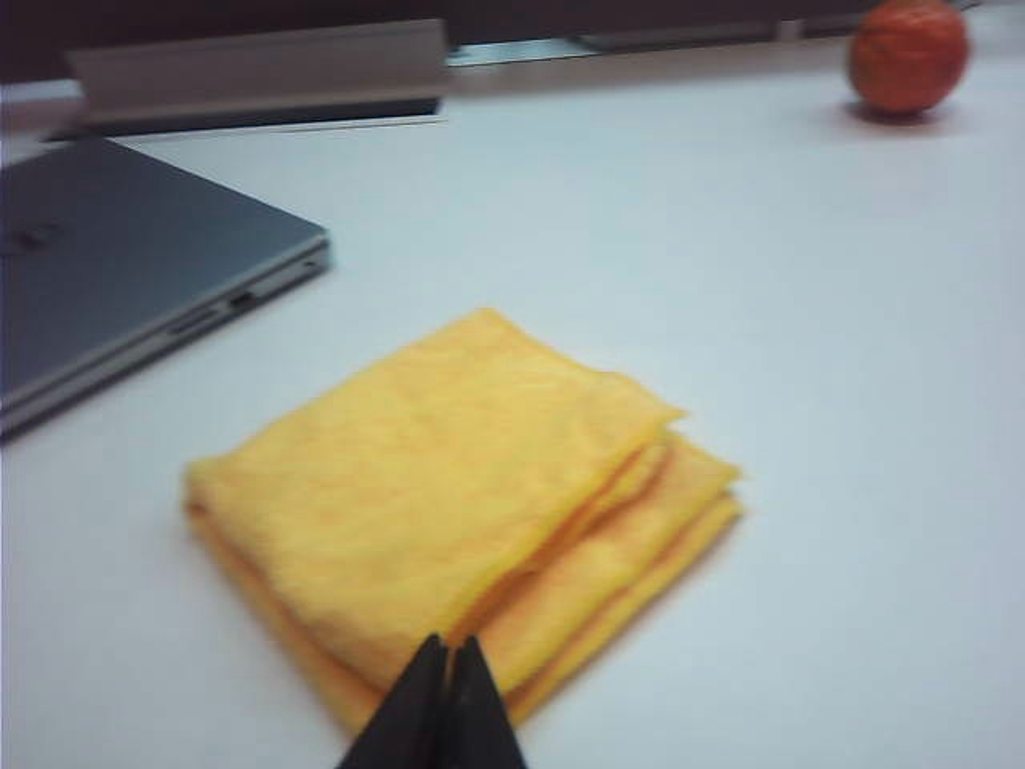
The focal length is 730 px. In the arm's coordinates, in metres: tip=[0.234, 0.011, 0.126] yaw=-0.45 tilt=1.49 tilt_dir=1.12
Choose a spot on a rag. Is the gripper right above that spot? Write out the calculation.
Rag: pixel (466, 505)
Spot straight below the gripper: below the image
Gap right in the image ≈ -0.019 m
Gap up in the image ≈ 0.117 m
Image right, in the arm's axes = (cos(yaw), sin(yaw)) = (cos(-0.45), sin(-0.45)) = (0.900, -0.435)
Image up, in the arm's axes = (-sin(yaw), cos(yaw)) = (0.435, 0.900)
Move = gap right × image right + gap up × image up = -0.019 × (0.900, -0.435) + 0.117 × (0.435, 0.900) = (0.034, 0.114) m
Target = tip + move = (0.234, 0.011) + (0.034, 0.114) = (0.268, 0.125) m
Length of the move = √(0.034² + 0.114²) = 0.119 m
Lined up (within 0.02 m)? 0.119 ≥ 0.02, so no
